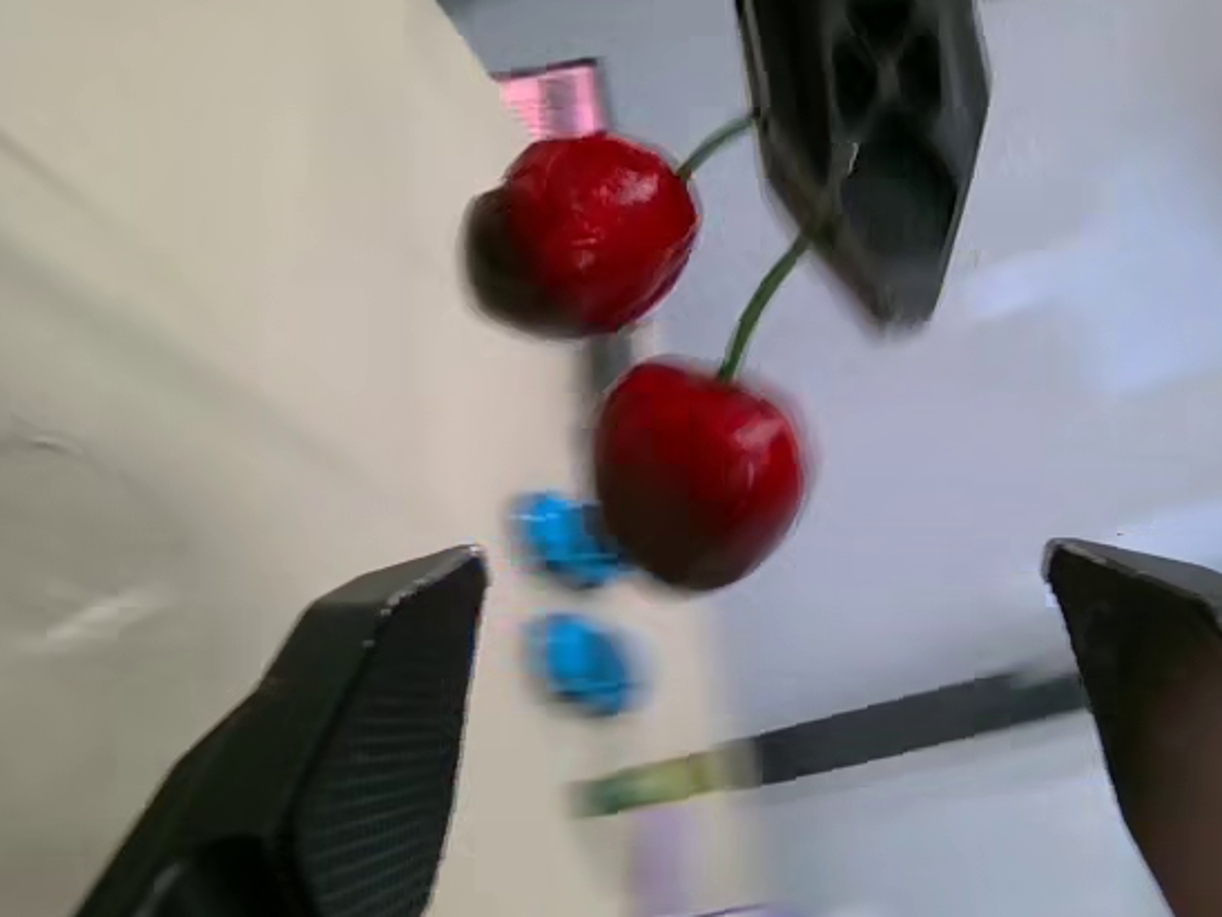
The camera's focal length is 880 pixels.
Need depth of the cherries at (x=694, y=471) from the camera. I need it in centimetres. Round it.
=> Approximately 10 cm
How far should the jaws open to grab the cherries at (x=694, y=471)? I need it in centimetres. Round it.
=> Approximately 3 cm
